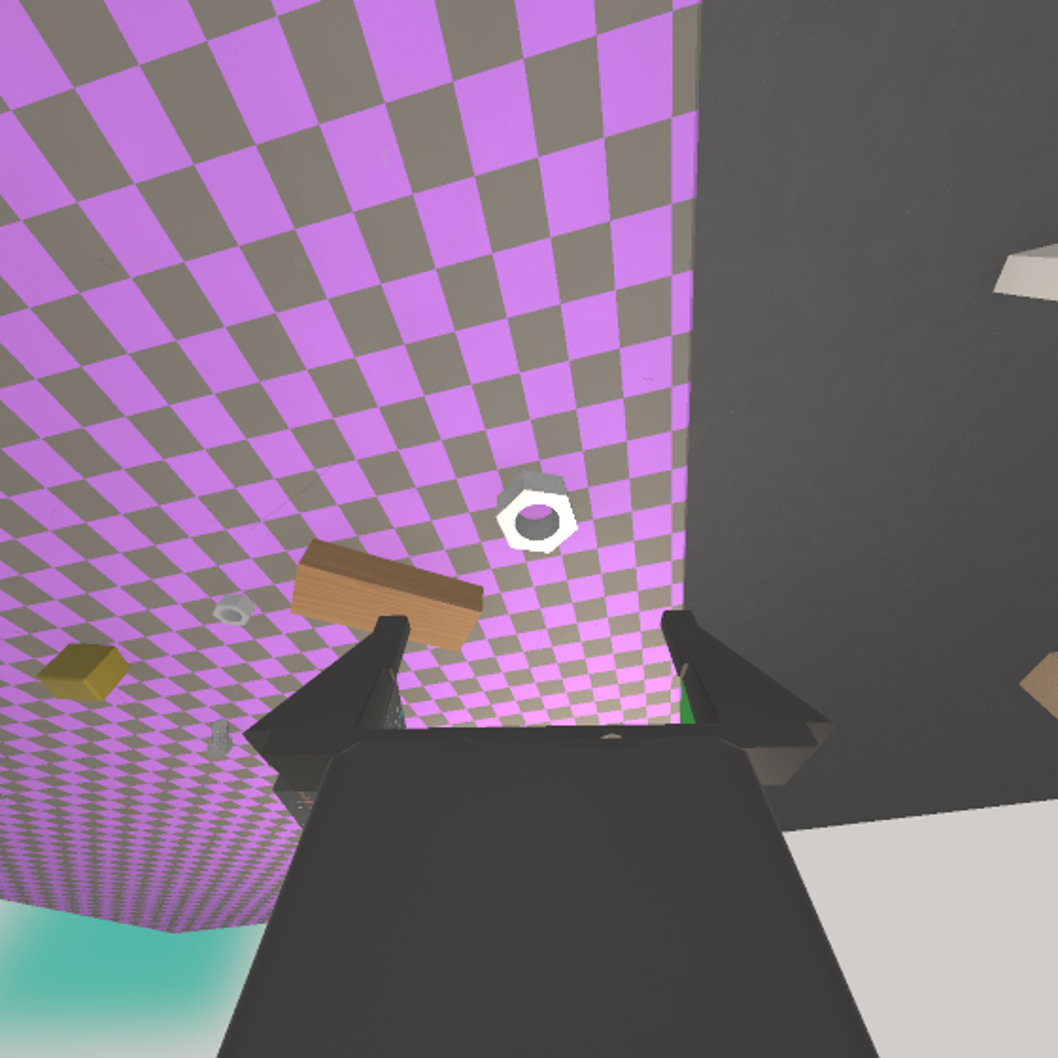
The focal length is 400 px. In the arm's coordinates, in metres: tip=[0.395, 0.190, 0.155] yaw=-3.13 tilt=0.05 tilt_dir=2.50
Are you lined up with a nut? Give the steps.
Nut: at (539, 528)
Going straight down, the gripper lands at: (526, 500)
Error right in the picture ≈ 0.008 m
Error up in the picture ≈ -0.027 m
Picture right, in the arm's axes = (cos(yaw), sin(yaw)) = (cos(-3.13), sin(-3.13)) = (-1.000, -0.012)
Picture up, in the arm's axes = (-sin(yaw), cos(yaw)) = (0.012, -1.000)
Move = error right * picture right + error up * picture up = 0.008 * (-1.000, -0.012) + (-0.027) * (0.012, -1.000) = (-0.008, 0.027) m
Goal = tip + move = (0.395, 0.190) + (-0.008, 0.027) = (0.387, 0.217) m
Length of the move = sqrt((-0.008)^2 + 0.027^2) = 0.028 m
Lined up (within 0.02 m)? 0.028 >= 0.02, so no
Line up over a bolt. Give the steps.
Bolt: at (220, 739)
Going straight down, the gripper lands at: (526, 500)
Error right in the picture ≈ -0.275 m
Error up in the picture ≈ -0.240 m
Picture right, in the arm's axes = (cos(yaw), sin(yaw)) = (cos(-3.13), sin(-3.13)) = (-1.000, -0.012)
Picture up, in the arm's axes = (-sin(yaw), cos(yaw)) = (0.012, -1.000)
Move = error right * picture right + error up * picture up = -0.275 * (-1.000, -0.012) + (-0.240) * (0.012, -1.000) = (0.272, 0.243) m
Goal = tip + move = (0.395, 0.190) + (0.272, 0.243) = (0.667, 0.433) m
Length of the move = sqrt(0.272^2 + 0.243^2) = 0.365 m
Lined up before the move (within 0.02 m)? 0.365 >= 0.02, so no
